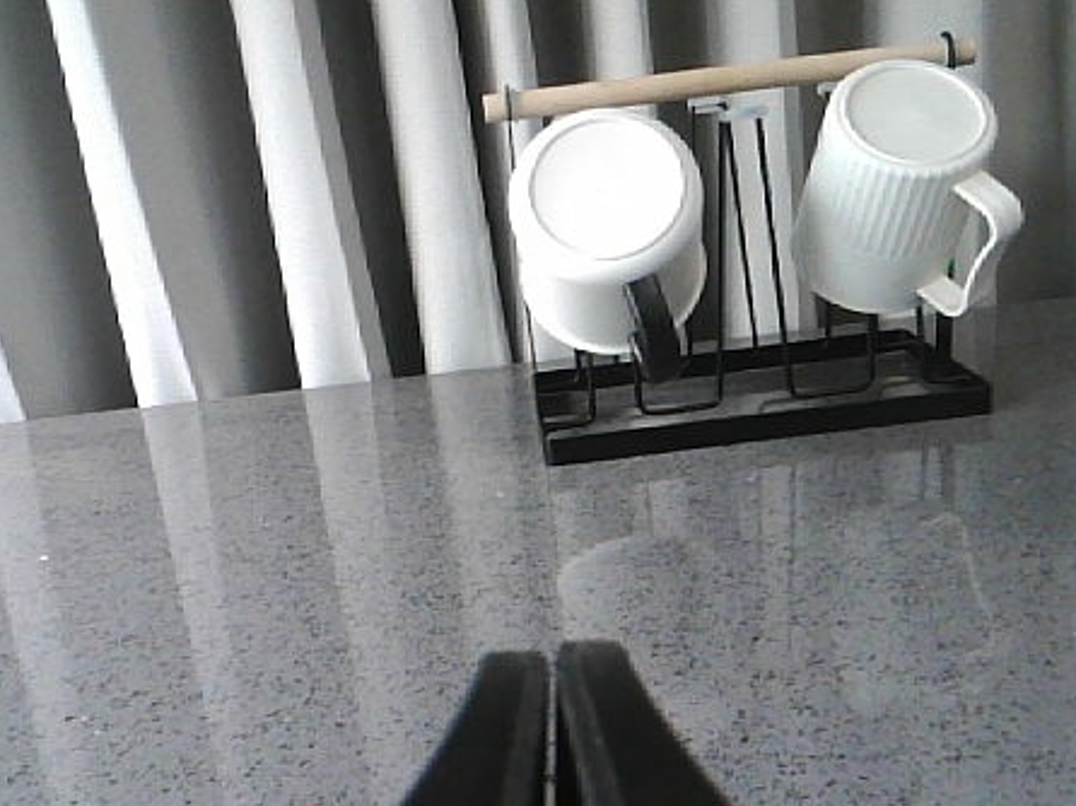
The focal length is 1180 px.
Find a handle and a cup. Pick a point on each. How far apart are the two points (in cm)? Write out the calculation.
Handle: at (655, 339), depth ≈ 53.7 cm
Cup: at (905, 138), depth ≈ 53.9 cm
Gap across the image ≈ 14.6 cm
Depth gap = 53.9 - 53.7 = 0.2 cm
Total distance = sqrt(gap across the image^2 + depth gap^2) = sqrt(14.6^2 + 0.2^2) = 14.6 cm
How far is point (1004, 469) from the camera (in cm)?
52.3
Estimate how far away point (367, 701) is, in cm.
39.0
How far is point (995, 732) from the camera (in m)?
0.339
